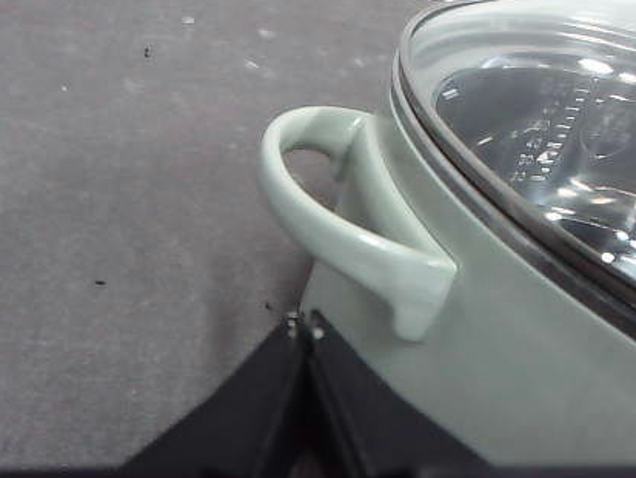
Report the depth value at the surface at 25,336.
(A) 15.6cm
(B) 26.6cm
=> (B) 26.6cm
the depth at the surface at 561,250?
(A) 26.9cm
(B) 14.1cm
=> (B) 14.1cm
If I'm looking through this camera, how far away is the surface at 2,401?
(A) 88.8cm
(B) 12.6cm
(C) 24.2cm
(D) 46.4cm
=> (C) 24.2cm
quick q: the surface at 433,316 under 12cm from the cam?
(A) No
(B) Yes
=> (A) No
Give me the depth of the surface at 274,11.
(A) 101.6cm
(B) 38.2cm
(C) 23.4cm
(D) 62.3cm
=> (D) 62.3cm
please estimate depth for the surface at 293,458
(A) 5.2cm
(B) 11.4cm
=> (B) 11.4cm
